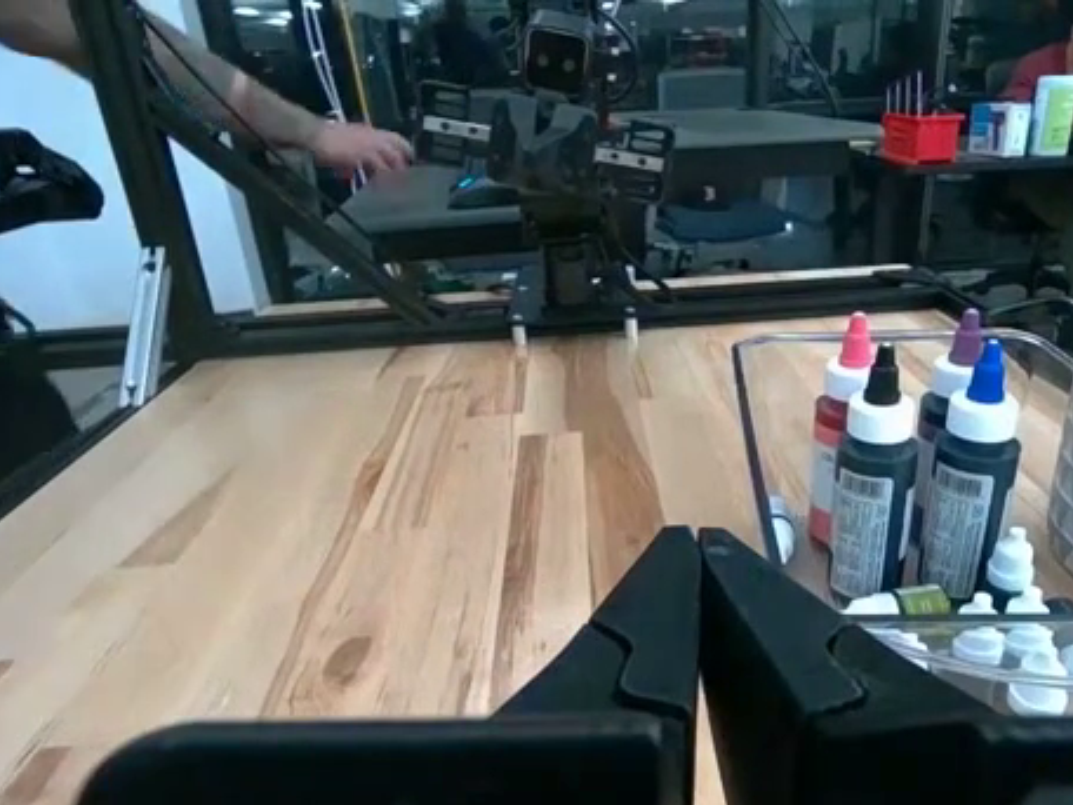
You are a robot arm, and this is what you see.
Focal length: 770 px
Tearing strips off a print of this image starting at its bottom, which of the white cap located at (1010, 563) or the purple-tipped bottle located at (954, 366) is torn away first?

The white cap

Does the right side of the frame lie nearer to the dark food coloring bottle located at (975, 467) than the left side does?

Yes

